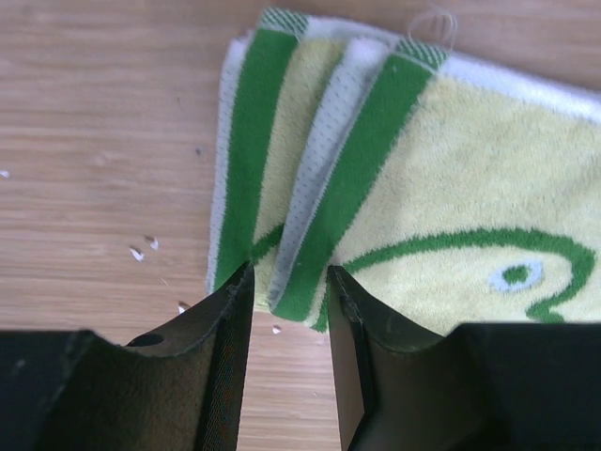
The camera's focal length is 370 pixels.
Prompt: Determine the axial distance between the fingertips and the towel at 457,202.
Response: 15 millimeters

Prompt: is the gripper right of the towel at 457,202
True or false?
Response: false

